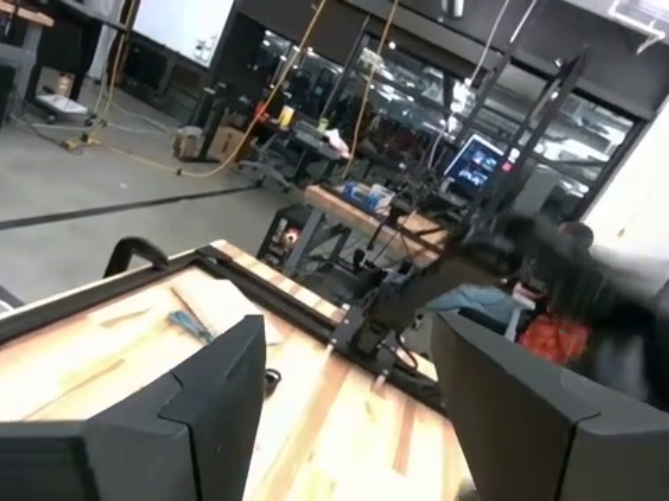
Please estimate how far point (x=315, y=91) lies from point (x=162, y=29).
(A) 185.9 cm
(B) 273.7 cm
(A) 185.9 cm
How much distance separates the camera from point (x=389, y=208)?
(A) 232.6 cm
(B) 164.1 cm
(A) 232.6 cm
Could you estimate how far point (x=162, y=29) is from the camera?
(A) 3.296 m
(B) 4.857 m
(B) 4.857 m
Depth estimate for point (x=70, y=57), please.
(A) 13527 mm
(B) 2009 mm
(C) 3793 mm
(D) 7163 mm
(C) 3793 mm
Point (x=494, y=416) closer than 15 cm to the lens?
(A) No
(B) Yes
(B) Yes
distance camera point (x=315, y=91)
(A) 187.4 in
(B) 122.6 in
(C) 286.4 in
(A) 187.4 in
